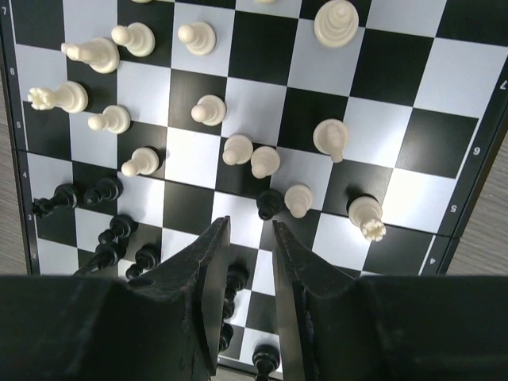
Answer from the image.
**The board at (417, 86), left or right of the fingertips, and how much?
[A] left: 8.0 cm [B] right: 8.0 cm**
[B]

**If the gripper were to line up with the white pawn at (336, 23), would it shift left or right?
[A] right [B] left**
[A]

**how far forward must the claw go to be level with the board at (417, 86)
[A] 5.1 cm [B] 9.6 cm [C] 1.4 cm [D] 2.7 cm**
[A]

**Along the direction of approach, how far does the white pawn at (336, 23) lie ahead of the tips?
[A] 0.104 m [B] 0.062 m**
[B]

